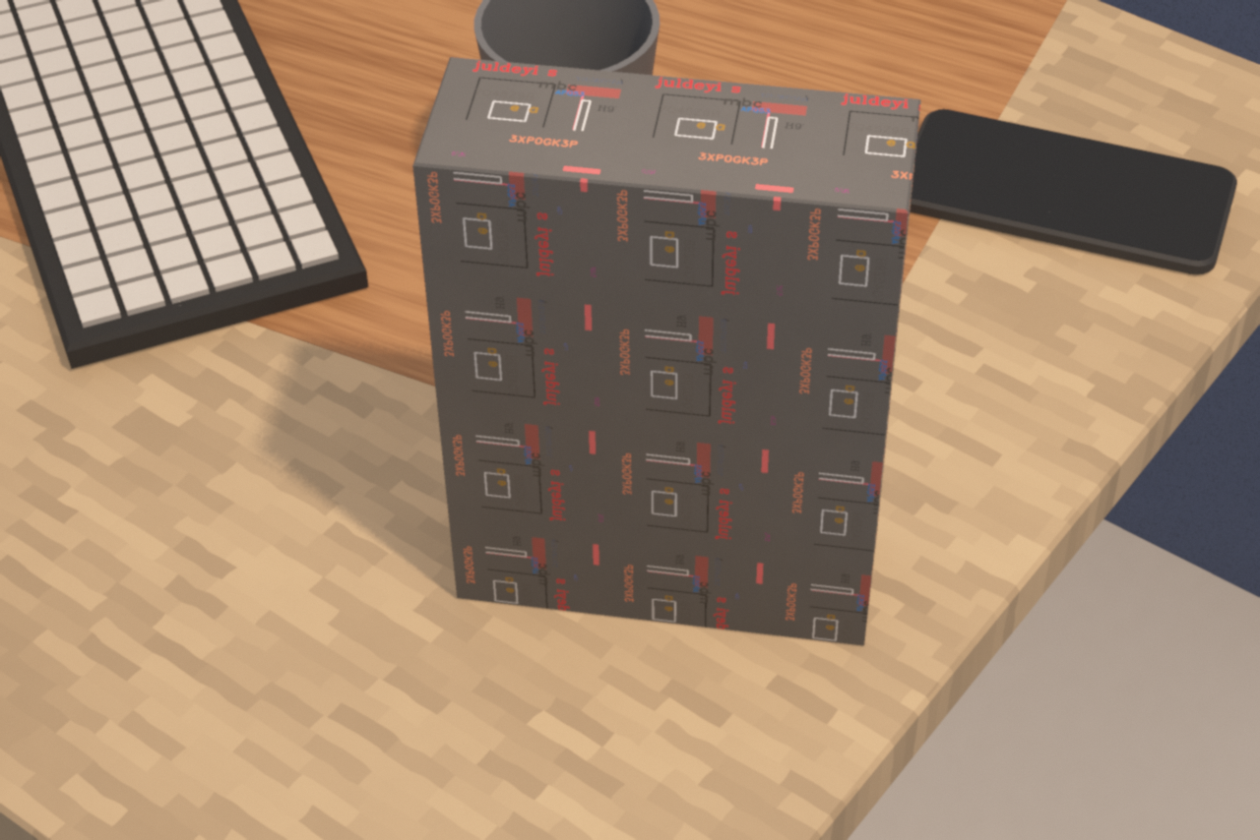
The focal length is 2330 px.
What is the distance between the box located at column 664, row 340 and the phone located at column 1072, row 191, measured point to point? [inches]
about 13.0 in
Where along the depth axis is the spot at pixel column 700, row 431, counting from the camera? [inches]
about 31.4 in
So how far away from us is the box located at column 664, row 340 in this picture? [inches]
about 30.3 in
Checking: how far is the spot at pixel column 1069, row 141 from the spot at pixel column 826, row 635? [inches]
about 12.1 in
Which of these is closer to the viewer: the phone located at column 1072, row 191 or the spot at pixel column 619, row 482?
the spot at pixel column 619, row 482
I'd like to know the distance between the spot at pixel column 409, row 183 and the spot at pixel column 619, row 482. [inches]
about 11.1 in
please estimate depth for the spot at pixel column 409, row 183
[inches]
about 41.5 in
